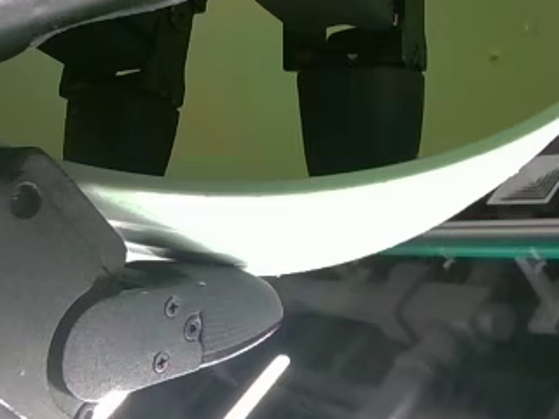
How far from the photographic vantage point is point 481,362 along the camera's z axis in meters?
2.83

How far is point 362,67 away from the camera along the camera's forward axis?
0.420ft

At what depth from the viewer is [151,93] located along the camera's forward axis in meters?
0.14

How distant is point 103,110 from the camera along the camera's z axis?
0.455ft

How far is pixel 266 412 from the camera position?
3.52m

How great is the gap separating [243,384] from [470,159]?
12.121 feet

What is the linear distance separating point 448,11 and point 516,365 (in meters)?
2.74

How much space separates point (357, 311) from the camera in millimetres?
3476

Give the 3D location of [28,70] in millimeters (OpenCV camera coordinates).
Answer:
(-66, -37, 181)

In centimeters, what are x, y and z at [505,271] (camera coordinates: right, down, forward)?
(102.2, 27.8, 307.9)

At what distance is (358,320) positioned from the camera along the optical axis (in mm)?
3450

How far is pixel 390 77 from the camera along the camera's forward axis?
0.420 ft

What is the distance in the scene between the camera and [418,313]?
3.23 m

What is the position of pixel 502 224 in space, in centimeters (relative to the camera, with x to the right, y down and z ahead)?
(85.8, 5.6, 261.0)
